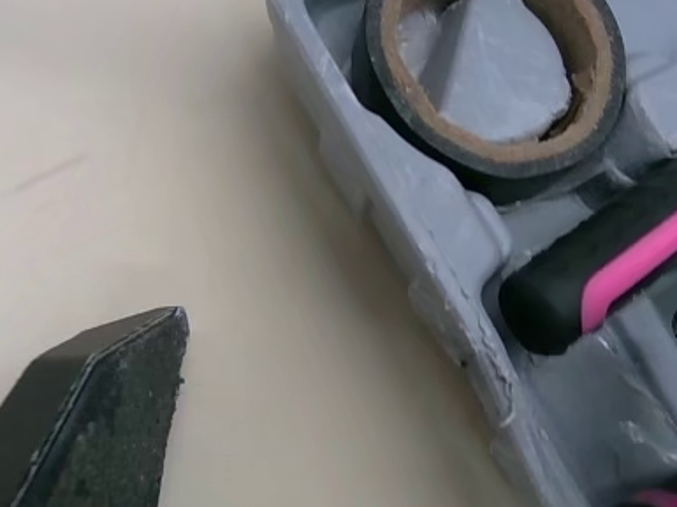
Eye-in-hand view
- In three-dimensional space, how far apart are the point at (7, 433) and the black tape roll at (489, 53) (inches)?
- Roughly 3.3 in in a straight line.
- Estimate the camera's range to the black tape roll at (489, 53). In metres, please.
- That's 0.107 m.
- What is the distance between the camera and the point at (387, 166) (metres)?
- The point at (387, 166) sits about 0.094 m away.
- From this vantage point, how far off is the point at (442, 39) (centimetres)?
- The camera is 10.9 cm from the point at (442, 39).
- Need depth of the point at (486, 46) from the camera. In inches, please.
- Its depth is about 4.2 in.
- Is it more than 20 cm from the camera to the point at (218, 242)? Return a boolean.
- False
